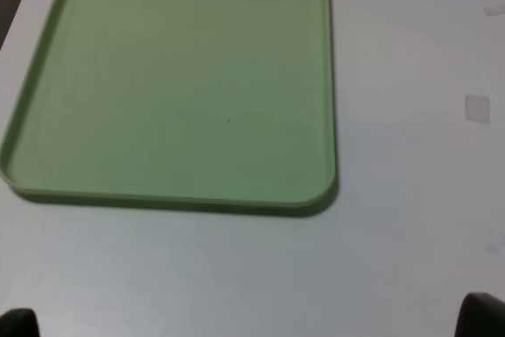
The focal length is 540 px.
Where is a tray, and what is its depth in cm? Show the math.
Pixel: (162, 101)
Edges: (16, 104), (332, 104)
Span in the image = 332 - 16 = 316 px
Physical span: about 26.0 cm
Distance = focal length * physical span / span in the image = 540 * 26.0 / 316 = 44.4 cm
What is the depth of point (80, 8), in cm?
50.9
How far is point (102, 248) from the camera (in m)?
0.382
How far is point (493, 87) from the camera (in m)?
0.454
